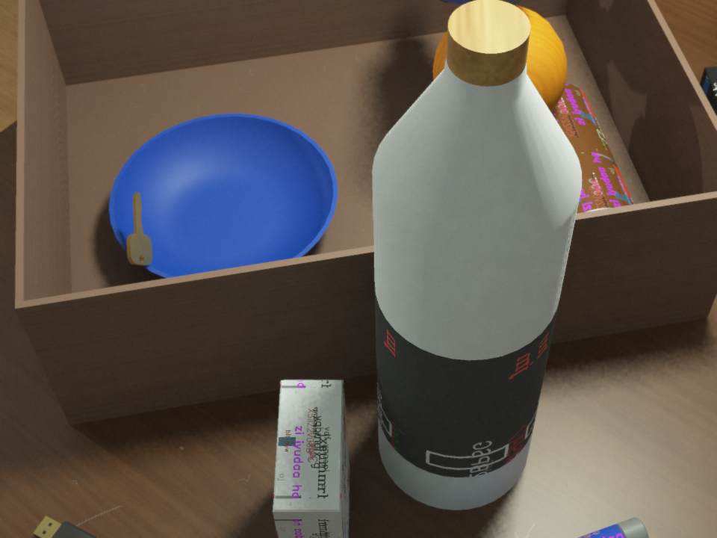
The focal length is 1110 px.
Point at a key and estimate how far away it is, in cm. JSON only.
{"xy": [139, 240], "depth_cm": 68.5}
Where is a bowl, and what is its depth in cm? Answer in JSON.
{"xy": [225, 194], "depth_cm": 76.3}
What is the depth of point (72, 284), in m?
0.724
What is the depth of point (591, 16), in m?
0.813
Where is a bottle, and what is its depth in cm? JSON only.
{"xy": [469, 264], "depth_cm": 44.6}
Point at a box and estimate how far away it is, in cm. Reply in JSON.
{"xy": [311, 461], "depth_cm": 53.4}
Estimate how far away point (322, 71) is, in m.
0.842
